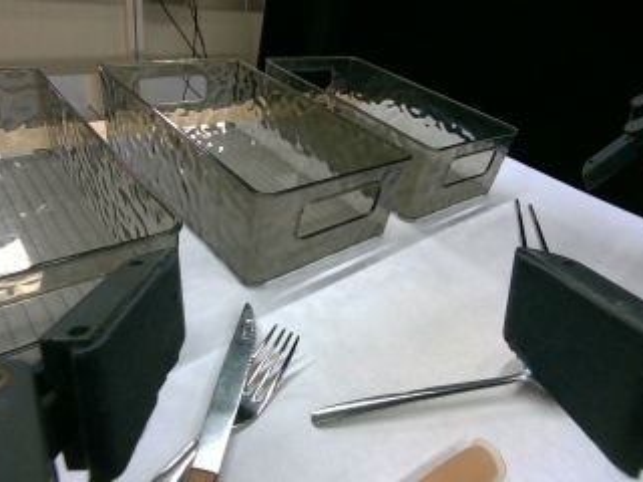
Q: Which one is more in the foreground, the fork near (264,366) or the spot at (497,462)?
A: spot at (497,462)
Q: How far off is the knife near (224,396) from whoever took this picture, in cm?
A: 22.4
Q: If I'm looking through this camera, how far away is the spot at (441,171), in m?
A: 0.400
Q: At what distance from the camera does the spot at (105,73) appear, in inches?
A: 15.1
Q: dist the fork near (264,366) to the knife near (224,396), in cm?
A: 3.5
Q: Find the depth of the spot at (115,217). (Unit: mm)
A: 297
